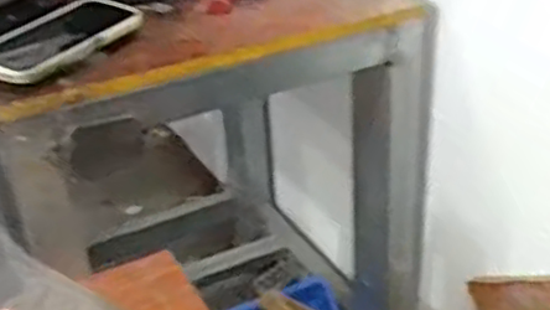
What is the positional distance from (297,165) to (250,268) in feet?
0.73

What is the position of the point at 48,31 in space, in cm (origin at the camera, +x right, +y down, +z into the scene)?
(-24.3, -13.2, 91.3)

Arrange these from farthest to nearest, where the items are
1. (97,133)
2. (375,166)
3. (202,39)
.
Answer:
(375,166)
(202,39)
(97,133)

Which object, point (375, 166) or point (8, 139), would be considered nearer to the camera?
point (8, 139)

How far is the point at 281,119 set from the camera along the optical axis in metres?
1.46

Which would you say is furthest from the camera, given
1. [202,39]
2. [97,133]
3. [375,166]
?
[375,166]

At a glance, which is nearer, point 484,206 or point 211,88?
point 211,88

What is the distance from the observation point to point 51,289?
2.418ft

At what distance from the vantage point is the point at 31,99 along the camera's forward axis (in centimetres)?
80.7

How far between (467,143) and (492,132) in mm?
37

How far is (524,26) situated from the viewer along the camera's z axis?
97.8 centimetres

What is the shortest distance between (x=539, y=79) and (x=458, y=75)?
0.343 feet

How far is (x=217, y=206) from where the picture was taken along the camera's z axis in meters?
1.72

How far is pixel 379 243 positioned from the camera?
3.846 ft

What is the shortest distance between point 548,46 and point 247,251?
0.75 metres

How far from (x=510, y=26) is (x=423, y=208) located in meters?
0.29

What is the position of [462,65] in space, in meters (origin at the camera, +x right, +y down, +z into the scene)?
(0.242, -0.115, 1.015)

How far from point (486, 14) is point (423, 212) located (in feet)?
1.00

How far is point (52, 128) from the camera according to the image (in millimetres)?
819

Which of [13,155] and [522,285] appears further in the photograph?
[522,285]

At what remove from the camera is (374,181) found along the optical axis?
110.7cm

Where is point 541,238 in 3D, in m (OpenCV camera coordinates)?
(0.380, 0.118, 1.090)

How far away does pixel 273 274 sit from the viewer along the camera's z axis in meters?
1.64
